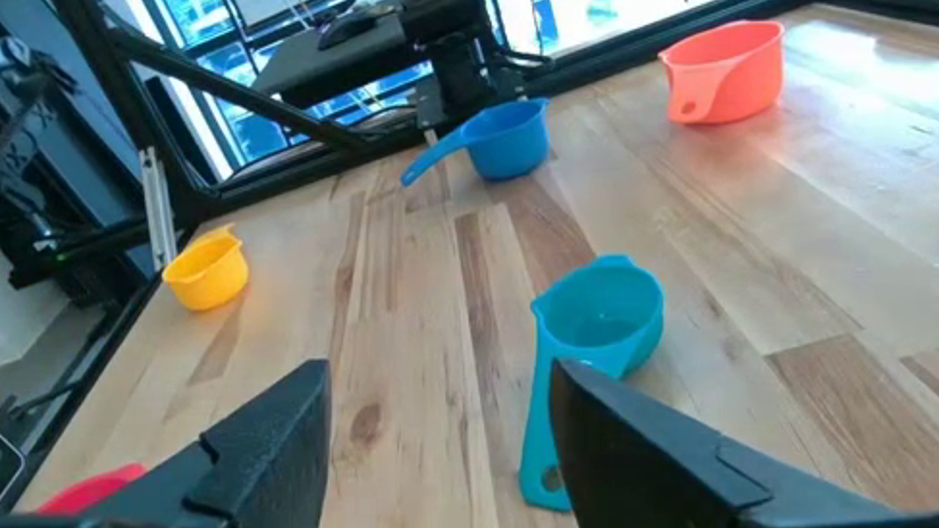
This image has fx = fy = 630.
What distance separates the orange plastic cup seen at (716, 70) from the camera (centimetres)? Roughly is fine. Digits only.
46
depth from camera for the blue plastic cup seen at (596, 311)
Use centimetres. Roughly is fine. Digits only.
33
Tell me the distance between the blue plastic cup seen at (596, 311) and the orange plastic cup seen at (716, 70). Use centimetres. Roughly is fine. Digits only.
26
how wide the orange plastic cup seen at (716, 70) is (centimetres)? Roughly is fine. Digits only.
8
